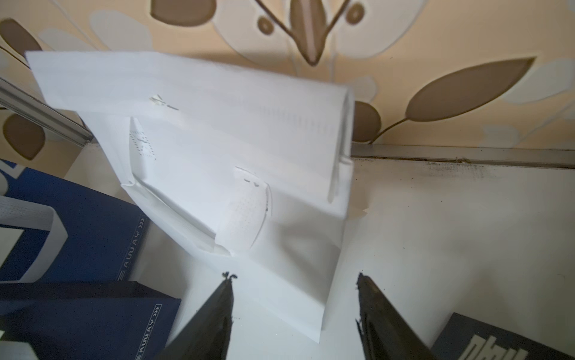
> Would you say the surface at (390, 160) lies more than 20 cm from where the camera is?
yes
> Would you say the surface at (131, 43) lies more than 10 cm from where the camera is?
yes
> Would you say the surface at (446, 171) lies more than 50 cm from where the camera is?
no
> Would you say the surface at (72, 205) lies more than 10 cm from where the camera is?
yes
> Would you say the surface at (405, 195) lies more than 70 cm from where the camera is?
no
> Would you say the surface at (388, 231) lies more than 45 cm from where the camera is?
no
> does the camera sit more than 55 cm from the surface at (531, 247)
no
